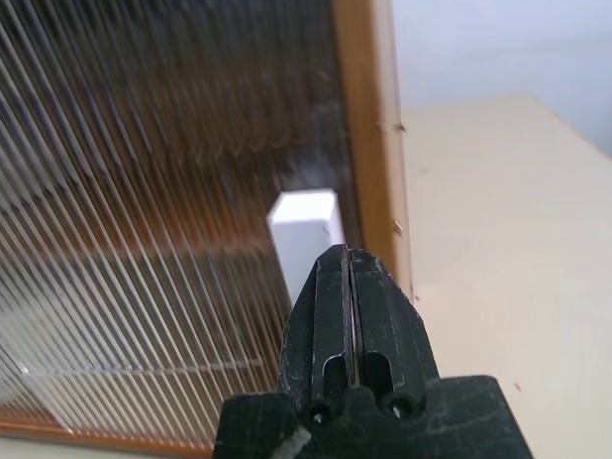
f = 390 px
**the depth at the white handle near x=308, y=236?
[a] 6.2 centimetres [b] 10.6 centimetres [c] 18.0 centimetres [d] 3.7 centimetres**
b

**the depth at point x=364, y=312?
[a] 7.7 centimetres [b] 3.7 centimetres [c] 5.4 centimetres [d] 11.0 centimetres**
a

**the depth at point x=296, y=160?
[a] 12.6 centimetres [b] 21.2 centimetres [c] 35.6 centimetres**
a

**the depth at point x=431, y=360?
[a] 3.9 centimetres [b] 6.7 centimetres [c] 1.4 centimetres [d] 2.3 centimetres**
b

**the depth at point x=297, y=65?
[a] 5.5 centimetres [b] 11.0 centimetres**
b

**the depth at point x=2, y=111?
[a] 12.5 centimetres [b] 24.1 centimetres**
a

